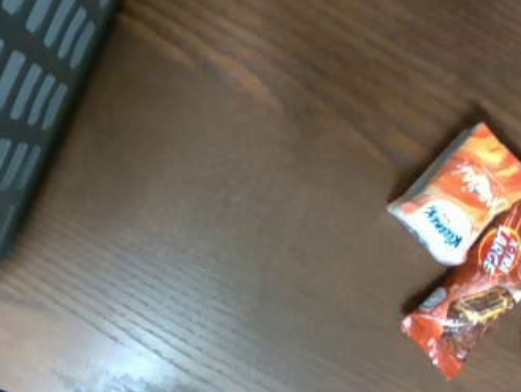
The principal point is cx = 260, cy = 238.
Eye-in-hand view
**Question:** What is the camera-relative position of the orange snack packet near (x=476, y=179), in mm, with the axes x right, y down, z forward?
**Answer:** (125, -34, 295)

